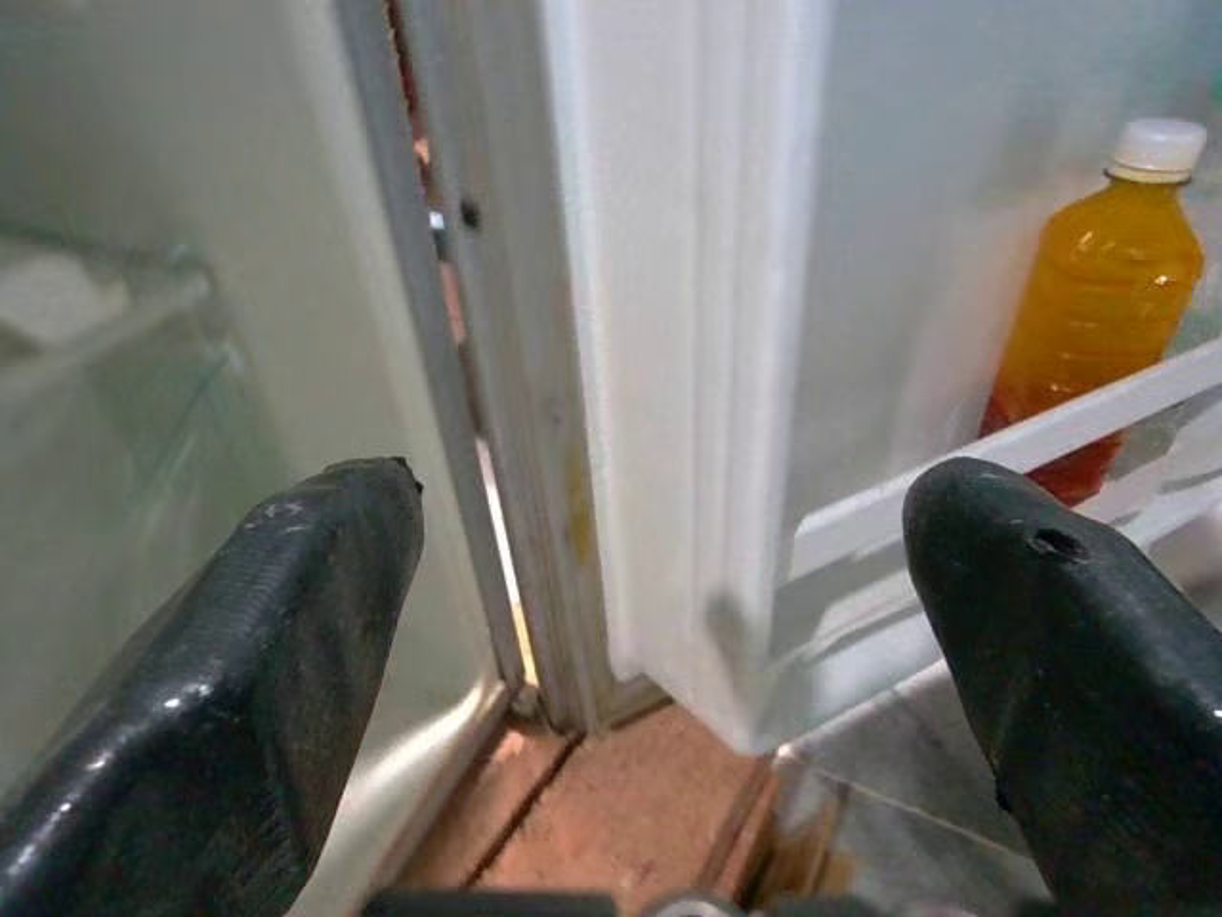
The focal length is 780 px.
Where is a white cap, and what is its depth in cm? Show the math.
Position in the image: (1156, 148)
Edge pixels: (1153, 183), (1161, 118)
Span in the image = √((1161 − 1153)² + (183 − 118)²) = 65 px
Physical span ≈ 2.6 cm
Distance = focal length × physical span ÷ span in the image = 780 × 2.6 ÷ 65 = 31.2 cm
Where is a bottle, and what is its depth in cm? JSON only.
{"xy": [1117, 258], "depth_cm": 30.8}
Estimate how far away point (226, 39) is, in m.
0.214
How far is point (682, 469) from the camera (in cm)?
24.7
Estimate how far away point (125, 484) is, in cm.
27.8
